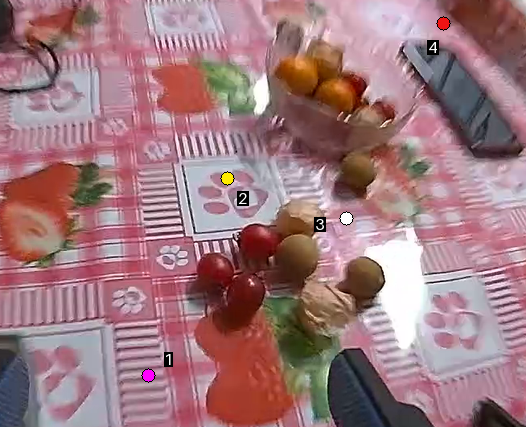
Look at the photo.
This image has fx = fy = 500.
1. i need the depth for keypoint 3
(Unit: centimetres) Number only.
34.6
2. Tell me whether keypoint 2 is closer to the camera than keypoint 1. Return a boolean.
False
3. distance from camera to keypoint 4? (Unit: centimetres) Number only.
57.3
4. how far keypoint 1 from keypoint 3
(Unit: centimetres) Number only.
17.3
